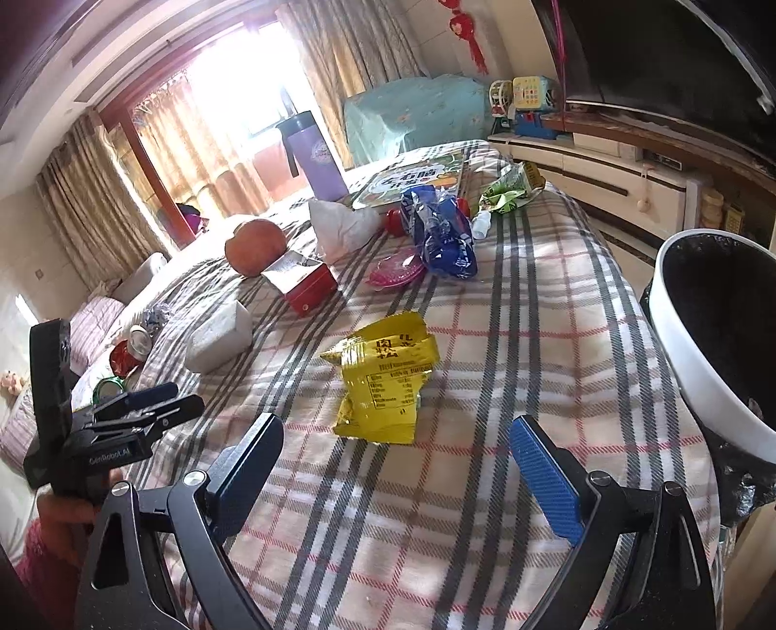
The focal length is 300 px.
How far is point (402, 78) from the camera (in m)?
1.75
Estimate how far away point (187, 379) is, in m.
0.28
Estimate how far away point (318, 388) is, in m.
0.20
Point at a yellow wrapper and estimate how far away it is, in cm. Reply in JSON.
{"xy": [386, 359], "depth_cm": 13.9}
